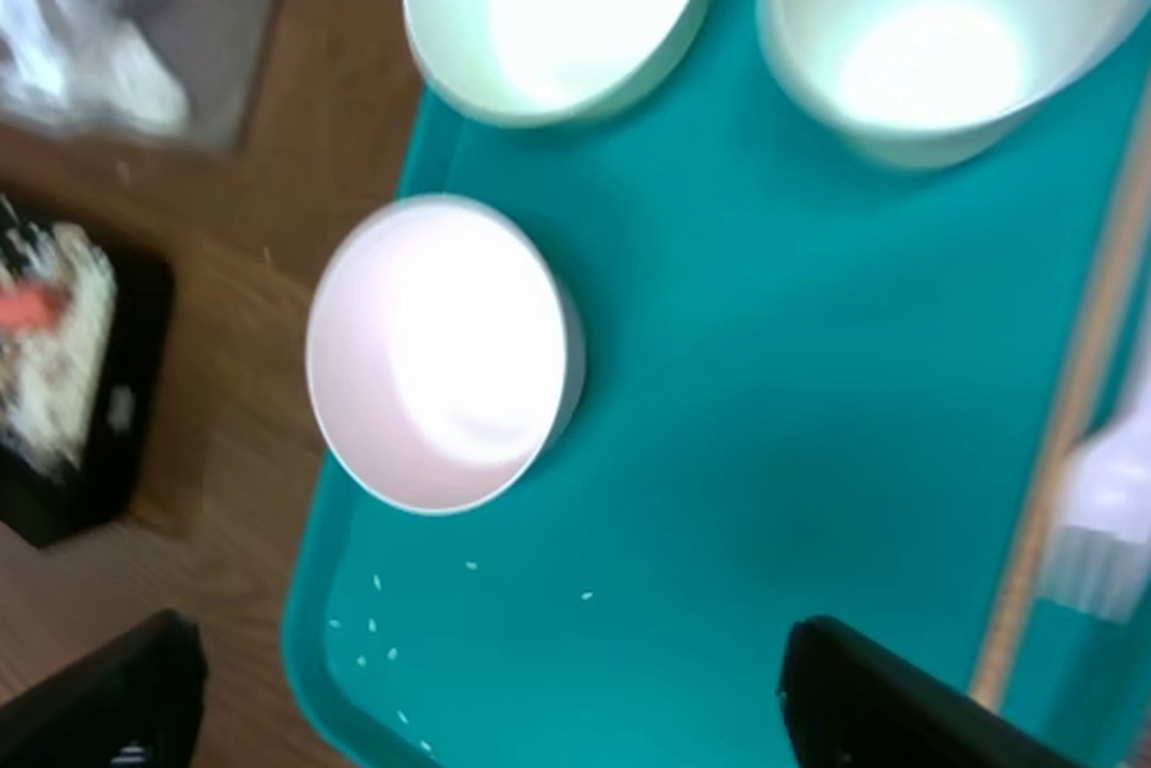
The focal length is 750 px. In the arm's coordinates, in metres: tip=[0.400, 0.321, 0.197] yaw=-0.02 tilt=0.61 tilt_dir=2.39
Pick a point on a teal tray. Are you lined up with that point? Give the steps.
Teal tray: at (829, 300)
Where the gripper would land, going straight down: (748, 461)
Gap right in the picture ≈ 0.026 m
Gap up in the picture ≈ 0.058 m
Picture right, in the arm's axes = (cos(yaw), sin(yaw)) = (cos(-0.02), sin(-0.02)) = (1.000, -0.020)
Picture up, in the arm's axes = (-sin(yaw), cos(yaw)) = (0.020, 1.000)
Move = gap right · picture right + gap up · picture up = 0.026 · (1.000, -0.020) + 0.058 · (0.020, 1.000) = (0.027, 0.057) m
Goal = tip + move = (0.400, 0.321) + (0.027, 0.057) = (0.427, 0.378) m
Length of the move = √(0.027² + 0.057²) = 0.063 m
Lined up (within 0.02 m)? 0.063 ≥ 0.02, so no
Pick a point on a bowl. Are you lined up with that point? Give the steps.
Bowl: at (444, 326)
Where the gripper would land, going straight down: (748, 461)
Gap right in the picture ≈ -0.126 m
Gap up in the picture ≈ 0.049 m
Picture right, in the arm's axes = (cos(yaw), sin(yaw)) = (cos(-0.02), sin(-0.02)) = (1.000, -0.020)
Picture up, in the arm's axes = (-sin(yaw), cos(yaw)) = (0.020, 1.000)
Move = gap right · picture right + gap up · picture up = -0.126 · (1.000, -0.020) + 0.049 · (0.020, 1.000) = (-0.125, 0.052) m
Goal = tip + move = (0.400, 0.321) + (-0.125, 0.052) = (0.275, 0.373) m
Length of the move = √((-0.125)² + 0.052²) = 0.135 m
Lined up (within 0.02 m)? 0.135 ≥ 0.02, so no
